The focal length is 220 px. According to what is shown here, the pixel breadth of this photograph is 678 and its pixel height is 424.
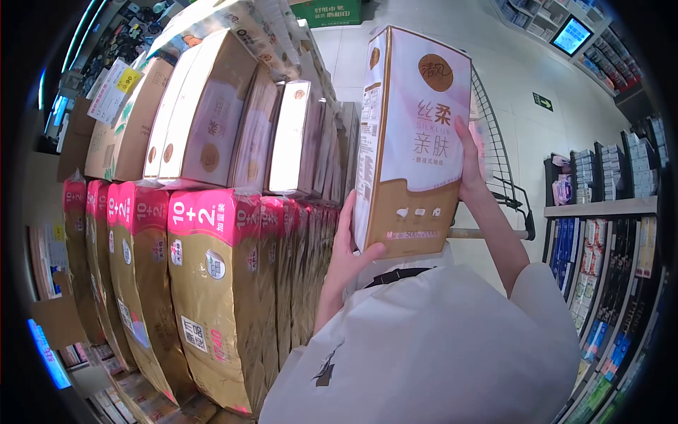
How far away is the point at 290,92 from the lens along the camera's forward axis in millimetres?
581

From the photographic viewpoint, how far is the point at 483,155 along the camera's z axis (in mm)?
724

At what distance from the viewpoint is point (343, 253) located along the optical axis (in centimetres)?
34.0

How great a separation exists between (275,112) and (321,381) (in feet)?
2.195

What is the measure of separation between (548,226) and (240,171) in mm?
2035

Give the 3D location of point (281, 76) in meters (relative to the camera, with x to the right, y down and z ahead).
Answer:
(-0.199, -0.442, 0.567)

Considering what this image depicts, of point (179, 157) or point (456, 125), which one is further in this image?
point (179, 157)

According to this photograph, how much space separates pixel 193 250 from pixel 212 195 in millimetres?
118

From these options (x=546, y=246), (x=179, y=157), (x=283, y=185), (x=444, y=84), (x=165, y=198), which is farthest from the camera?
(x=546, y=246)

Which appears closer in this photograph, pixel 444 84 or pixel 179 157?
pixel 444 84

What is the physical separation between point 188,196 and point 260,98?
0.321 meters

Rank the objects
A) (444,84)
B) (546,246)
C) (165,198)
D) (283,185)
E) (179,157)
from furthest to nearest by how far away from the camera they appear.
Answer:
(546,246), (283,185), (165,198), (179,157), (444,84)

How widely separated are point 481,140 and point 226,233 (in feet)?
3.029

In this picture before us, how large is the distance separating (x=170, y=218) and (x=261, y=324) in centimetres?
31.6

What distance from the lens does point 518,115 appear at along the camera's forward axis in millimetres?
1263

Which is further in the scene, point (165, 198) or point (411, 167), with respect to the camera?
point (165, 198)

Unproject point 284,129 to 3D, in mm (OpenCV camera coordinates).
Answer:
(-174, -253, 581)

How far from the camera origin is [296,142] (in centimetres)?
57.4

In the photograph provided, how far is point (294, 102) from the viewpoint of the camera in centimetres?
58.0

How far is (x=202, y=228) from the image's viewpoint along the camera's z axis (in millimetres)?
342

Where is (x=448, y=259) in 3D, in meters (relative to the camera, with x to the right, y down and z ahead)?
(0.239, 0.099, 0.453)

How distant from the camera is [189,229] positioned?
346 mm

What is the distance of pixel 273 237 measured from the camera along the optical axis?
49.8cm
